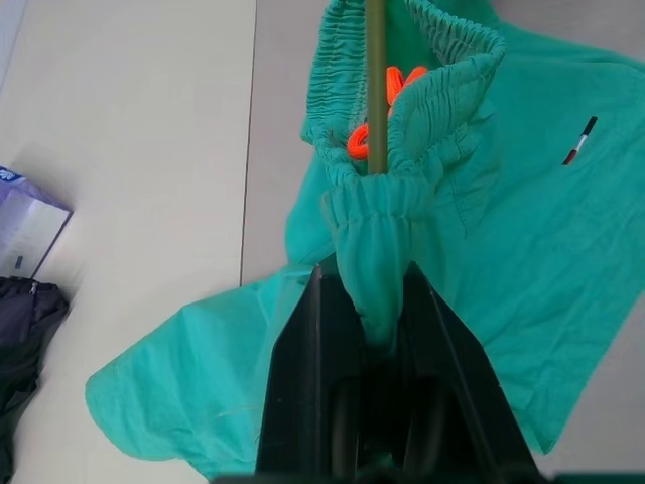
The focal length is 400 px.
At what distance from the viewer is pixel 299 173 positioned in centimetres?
29.8

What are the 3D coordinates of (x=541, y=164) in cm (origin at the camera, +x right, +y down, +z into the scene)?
(12.9, -4.8, 23.1)

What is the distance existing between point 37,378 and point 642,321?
16.90 inches

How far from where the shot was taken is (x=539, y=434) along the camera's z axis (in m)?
0.194

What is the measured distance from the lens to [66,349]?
0.331 meters

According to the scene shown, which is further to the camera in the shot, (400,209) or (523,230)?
(523,230)

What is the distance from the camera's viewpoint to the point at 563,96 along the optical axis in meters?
0.240

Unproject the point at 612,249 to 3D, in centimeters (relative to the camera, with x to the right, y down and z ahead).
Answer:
(15.3, 0.2, 20.7)

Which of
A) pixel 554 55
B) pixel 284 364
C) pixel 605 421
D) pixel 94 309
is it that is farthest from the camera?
pixel 94 309

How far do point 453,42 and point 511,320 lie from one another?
150 millimetres

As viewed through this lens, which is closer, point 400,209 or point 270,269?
point 400,209

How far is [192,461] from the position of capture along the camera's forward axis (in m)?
0.250

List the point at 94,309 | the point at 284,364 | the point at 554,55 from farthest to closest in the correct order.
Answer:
the point at 94,309, the point at 554,55, the point at 284,364

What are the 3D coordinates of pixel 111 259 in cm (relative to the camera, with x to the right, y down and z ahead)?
(-18.3, 1.2, 34.4)

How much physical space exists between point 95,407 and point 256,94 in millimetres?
266

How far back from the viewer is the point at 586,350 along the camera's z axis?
0.198 meters

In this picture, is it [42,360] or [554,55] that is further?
[42,360]

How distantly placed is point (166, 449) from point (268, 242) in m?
0.150

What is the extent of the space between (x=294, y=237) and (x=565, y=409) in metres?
0.183

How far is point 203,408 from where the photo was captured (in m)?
0.246

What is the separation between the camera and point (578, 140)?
229mm

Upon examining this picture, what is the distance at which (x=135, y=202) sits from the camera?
353 mm
